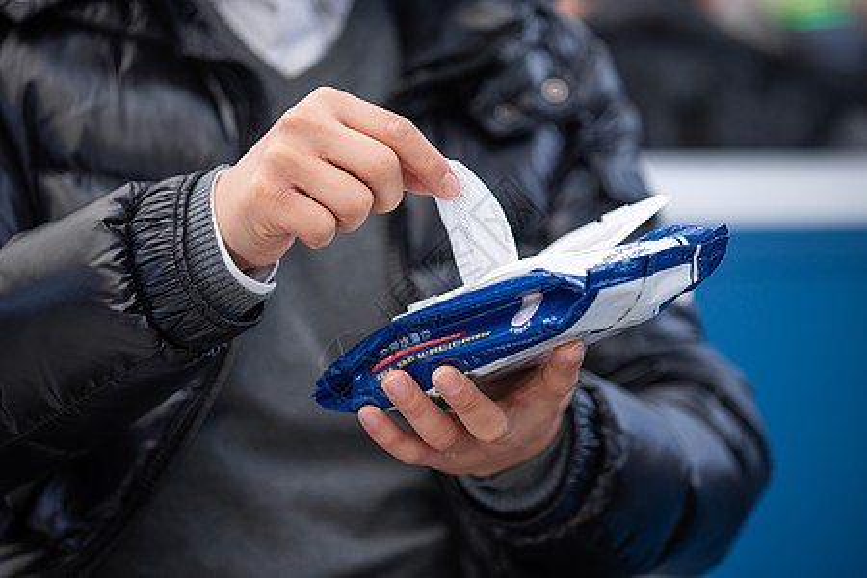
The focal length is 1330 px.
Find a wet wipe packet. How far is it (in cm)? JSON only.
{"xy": [523, 297], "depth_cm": 64.9}
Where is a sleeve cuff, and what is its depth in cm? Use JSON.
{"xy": [218, 259], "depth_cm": 65.8}
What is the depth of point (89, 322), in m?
0.684
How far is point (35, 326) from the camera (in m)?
0.690
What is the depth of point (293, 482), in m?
0.852
